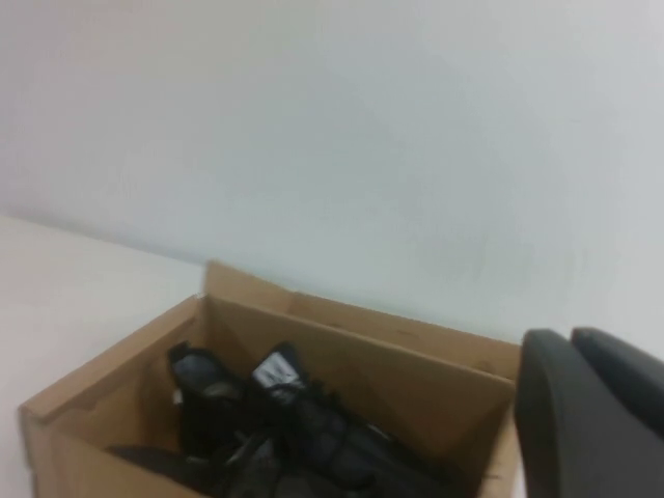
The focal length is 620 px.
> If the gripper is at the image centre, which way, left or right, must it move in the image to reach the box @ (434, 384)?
right
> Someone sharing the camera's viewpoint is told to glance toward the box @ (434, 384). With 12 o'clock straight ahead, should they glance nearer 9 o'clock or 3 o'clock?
3 o'clock
